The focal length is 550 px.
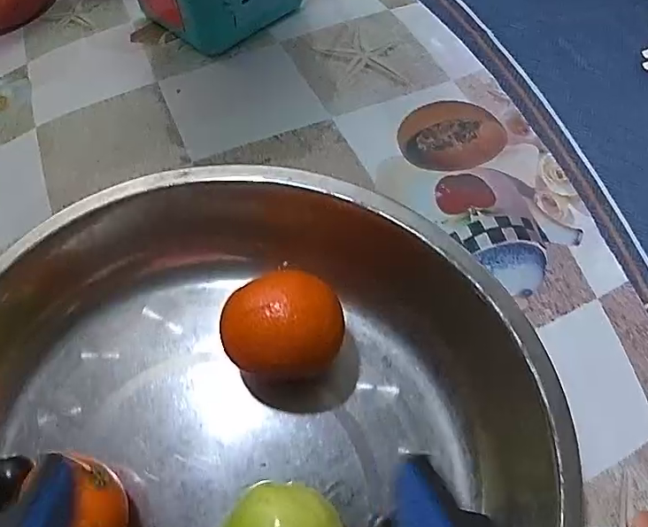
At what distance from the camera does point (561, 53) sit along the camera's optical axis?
0.892ft

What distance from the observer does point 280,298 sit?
16.7cm

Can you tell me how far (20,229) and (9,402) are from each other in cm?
8.1

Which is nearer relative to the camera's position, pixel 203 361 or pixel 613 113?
pixel 203 361

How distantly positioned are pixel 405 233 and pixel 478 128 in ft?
0.301

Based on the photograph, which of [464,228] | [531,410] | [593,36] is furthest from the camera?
[593,36]

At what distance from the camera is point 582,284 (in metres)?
0.210

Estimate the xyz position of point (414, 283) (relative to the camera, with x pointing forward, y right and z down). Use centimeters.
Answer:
(18.8, 3.2, 0.7)

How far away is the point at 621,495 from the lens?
6.81 inches

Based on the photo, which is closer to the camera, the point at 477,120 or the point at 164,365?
the point at 164,365

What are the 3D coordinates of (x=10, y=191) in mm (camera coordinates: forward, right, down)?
(226, -147, -38)

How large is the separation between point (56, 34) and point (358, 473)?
292 millimetres

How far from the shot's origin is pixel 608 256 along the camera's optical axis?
215 millimetres

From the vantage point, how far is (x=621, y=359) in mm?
196

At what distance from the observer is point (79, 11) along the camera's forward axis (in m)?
0.289

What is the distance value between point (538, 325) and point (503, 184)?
64mm

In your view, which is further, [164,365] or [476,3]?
[476,3]

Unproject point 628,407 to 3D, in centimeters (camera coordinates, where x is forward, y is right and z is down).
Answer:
(18.7, 12.4, 5.3)

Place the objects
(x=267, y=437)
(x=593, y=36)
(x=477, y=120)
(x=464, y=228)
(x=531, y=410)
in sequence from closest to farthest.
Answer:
(x=531, y=410), (x=267, y=437), (x=464, y=228), (x=477, y=120), (x=593, y=36)

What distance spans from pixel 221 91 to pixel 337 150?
0.066 m

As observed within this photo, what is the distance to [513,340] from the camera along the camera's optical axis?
0.166 m

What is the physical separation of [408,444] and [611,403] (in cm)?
8.6

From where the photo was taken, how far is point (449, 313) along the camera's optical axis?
0.182 metres
